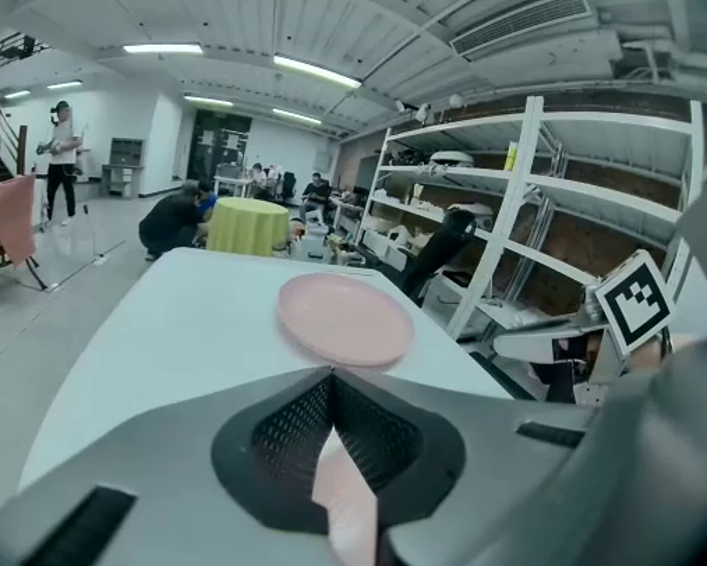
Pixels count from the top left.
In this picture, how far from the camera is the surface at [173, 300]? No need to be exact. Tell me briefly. Close to 1 foot.
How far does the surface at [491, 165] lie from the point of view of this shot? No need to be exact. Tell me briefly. I'd say 6 feet.
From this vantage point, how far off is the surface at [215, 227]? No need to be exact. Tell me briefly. Approximately 4 feet.
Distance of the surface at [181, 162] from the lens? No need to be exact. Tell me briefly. 14 feet.
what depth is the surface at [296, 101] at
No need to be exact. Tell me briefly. Approximately 13 feet.
